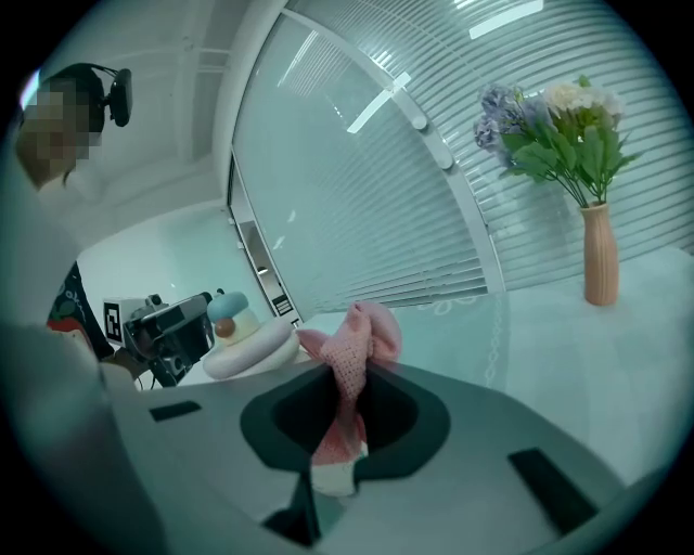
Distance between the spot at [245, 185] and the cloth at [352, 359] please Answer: Around 147.2cm, point to point.
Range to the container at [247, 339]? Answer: 8.1cm from the camera.
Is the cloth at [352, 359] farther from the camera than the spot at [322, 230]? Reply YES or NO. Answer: NO
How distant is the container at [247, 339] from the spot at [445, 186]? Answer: It comes to 40.5cm.
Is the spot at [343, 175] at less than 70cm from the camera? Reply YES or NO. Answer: YES
